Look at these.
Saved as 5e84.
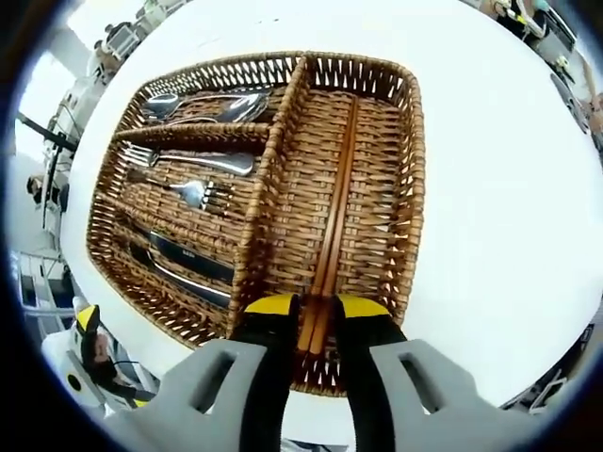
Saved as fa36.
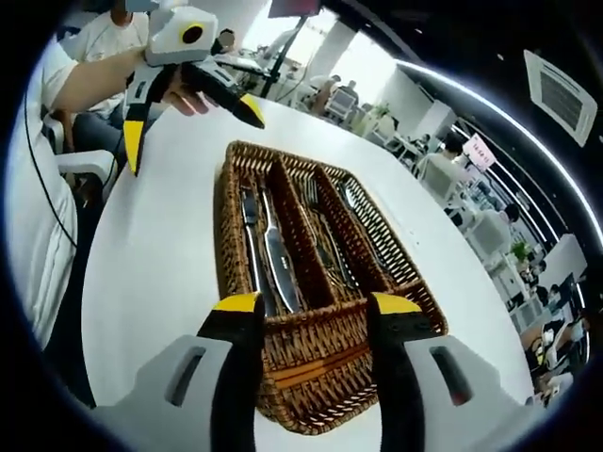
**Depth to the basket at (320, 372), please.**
5.5 in

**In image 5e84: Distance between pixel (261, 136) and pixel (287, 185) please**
1.7 in

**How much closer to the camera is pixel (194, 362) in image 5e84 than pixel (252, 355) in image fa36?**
0.8 in

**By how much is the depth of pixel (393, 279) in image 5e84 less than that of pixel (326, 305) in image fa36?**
2.3 in

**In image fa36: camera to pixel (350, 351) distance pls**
6.7 in

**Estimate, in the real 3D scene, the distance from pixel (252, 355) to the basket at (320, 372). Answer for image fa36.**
4.7 in

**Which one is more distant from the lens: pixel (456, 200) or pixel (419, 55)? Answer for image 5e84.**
pixel (419, 55)

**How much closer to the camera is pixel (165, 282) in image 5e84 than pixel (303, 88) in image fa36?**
93.4 in

